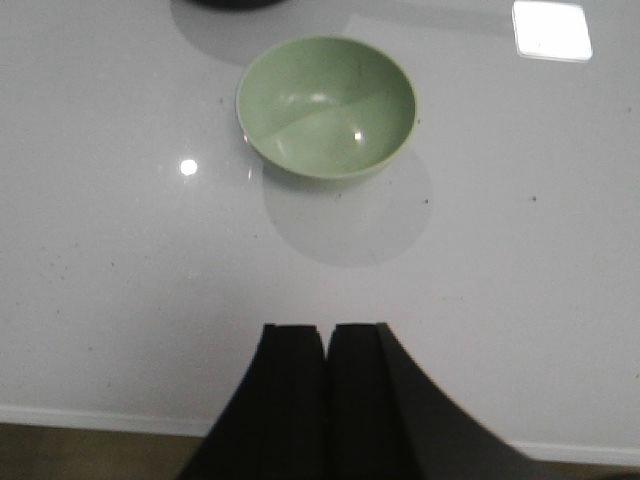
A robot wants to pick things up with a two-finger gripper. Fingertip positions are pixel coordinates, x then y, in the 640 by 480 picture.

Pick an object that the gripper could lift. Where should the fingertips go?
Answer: [[234, 74], [292, 103]]

